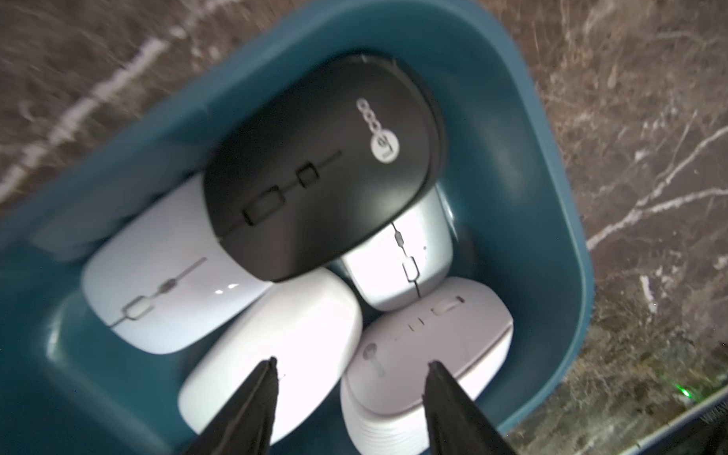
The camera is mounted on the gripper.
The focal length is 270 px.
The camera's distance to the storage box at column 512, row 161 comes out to 10 cm.
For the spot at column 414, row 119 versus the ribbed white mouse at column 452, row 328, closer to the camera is the spot at column 414, row 119.
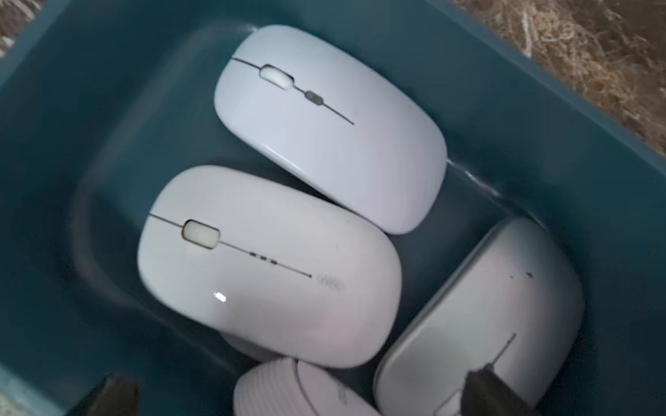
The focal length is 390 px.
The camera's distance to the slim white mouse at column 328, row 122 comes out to 16 cm.
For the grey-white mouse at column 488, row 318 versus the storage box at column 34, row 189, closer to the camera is the storage box.
